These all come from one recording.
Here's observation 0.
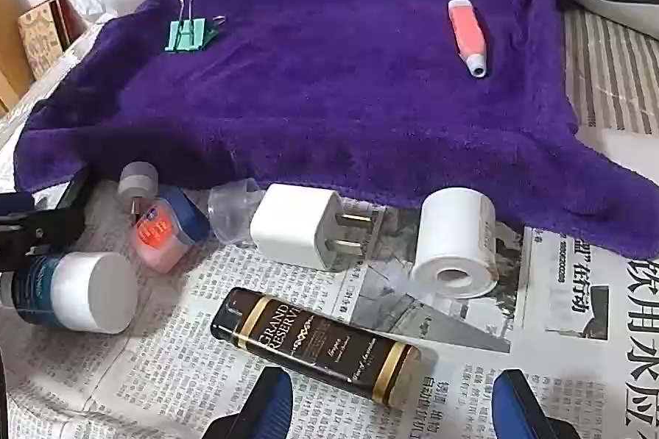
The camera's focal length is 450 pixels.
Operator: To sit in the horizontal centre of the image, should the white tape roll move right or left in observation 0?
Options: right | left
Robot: left
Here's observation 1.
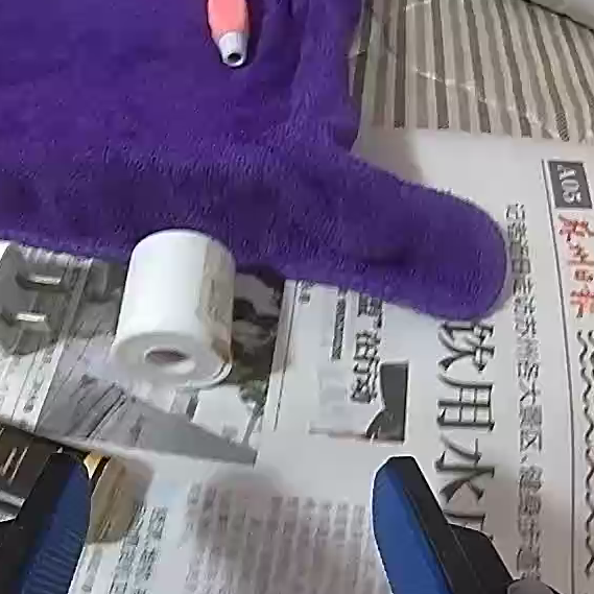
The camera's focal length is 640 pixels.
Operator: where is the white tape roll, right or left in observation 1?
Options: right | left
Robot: left
